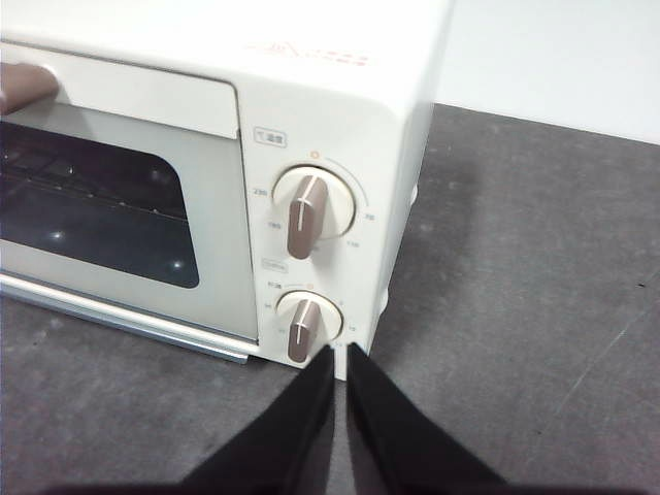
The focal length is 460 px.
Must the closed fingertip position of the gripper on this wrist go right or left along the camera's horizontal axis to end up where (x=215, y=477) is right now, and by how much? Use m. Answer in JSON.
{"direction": "left", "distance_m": 0.019}

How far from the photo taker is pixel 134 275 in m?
0.273

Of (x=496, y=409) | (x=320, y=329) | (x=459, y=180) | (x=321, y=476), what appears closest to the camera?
(x=321, y=476)

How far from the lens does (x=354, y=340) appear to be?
0.249 meters

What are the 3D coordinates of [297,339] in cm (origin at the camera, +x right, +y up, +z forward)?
(-2.0, -4.6, 23.0)

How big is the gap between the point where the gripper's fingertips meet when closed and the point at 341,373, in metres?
0.155

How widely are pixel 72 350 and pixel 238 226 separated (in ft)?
0.571

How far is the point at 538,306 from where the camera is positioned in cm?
36.6

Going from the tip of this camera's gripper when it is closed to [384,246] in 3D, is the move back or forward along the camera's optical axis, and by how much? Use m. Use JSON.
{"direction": "forward", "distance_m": 0.080}

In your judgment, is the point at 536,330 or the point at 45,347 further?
the point at 536,330

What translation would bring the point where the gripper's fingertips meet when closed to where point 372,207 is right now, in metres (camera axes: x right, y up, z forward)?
(0.013, 0.045, 0.066)

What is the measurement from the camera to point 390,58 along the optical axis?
0.603 feet

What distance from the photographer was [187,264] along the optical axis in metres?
0.253

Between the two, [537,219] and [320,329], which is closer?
[320,329]

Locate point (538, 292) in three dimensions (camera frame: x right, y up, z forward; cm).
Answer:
(16.2, -3.7, 37.8)

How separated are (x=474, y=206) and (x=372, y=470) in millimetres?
408

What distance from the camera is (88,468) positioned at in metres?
0.254

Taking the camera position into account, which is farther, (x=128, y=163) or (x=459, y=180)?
(x=459, y=180)

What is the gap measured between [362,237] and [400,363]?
0.148m

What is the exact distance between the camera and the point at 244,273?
242 millimetres

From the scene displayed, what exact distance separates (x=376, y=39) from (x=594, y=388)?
0.873ft

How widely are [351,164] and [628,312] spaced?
0.995 feet

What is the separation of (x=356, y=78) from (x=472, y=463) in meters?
0.134

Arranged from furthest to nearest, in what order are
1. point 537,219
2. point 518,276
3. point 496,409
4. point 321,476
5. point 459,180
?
point 459,180, point 537,219, point 518,276, point 496,409, point 321,476

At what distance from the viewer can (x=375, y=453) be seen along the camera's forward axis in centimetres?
7.6

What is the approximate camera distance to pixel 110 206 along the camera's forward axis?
0.244 metres

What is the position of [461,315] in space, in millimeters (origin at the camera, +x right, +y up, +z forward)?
(94, -53, 354)
